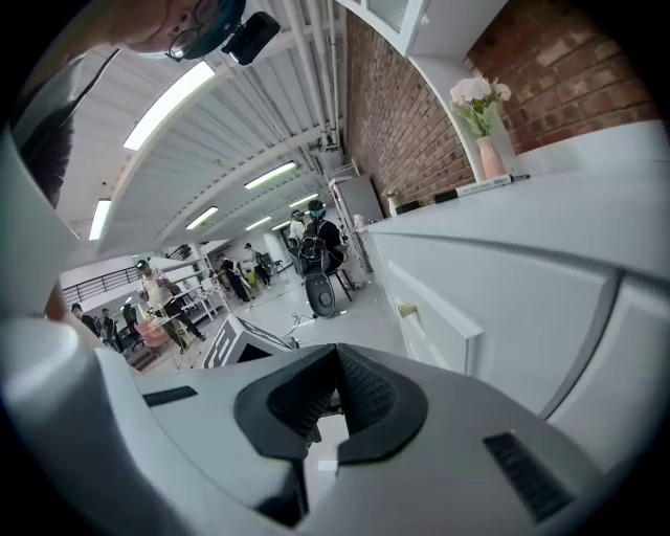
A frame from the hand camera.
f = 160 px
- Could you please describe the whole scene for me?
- This is a wide-angle view over a gripper in a large, bright indoor space with a white ceiling, strip lights and a brick wall. On the right are white cabinets and a white surface holding pale flowers in a pink vase and some marker-like items. Several people are standing or sitting further back, and part of a person wearing glasses and head-mounted gear shows at the top left.
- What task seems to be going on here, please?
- Possibly recording demonstrations with a hand-held gripper.
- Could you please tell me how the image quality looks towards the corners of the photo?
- The corners fade to black because of the round, wide-angle fisheye view.
- For this image, is the camera closer to the spot at pixel 420,131 or not, when compared with the spot at pixel 273,129? Answer yes or no.
- yes
- I want to know how far the point located at 407,312 is from the camera.
- 8.2 in
